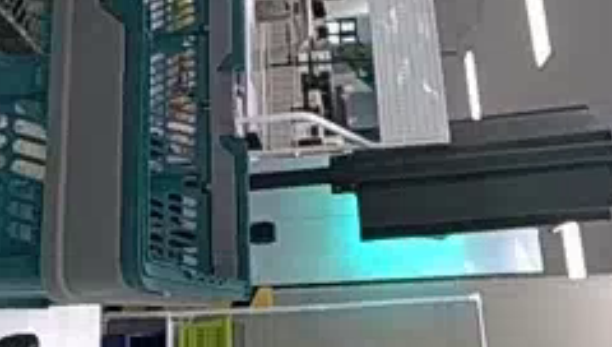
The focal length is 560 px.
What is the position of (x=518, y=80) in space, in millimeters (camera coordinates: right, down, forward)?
(1857, -815, 5068)

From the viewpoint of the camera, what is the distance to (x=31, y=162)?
0.325 metres

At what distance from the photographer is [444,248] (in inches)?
89.69

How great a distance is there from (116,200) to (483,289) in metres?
2.111

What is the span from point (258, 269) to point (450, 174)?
1041 mm

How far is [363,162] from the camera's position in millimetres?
1595

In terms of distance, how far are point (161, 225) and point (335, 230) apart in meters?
1.772

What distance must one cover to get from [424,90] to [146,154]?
4.741 ft

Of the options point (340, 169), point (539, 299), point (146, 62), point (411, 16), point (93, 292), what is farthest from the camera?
point (539, 299)

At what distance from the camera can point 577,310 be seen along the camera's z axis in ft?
7.049

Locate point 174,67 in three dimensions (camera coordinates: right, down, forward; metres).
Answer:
(-0.157, -0.125, 0.649)

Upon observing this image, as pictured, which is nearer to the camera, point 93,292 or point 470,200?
point 93,292

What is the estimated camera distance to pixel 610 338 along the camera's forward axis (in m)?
2.110

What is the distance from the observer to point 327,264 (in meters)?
2.312

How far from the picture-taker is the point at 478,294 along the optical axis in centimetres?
218.0

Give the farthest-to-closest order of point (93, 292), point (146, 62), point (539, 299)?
point (539, 299) → point (146, 62) → point (93, 292)

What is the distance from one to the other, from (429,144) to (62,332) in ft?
3.963

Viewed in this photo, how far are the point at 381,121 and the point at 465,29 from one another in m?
5.405

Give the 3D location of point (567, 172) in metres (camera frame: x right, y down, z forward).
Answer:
(0.714, -0.002, 1.586)

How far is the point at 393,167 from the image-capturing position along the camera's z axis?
5.191 feet

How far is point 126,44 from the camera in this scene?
325mm

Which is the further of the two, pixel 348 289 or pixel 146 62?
pixel 348 289

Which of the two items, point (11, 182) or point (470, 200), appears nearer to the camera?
point (11, 182)
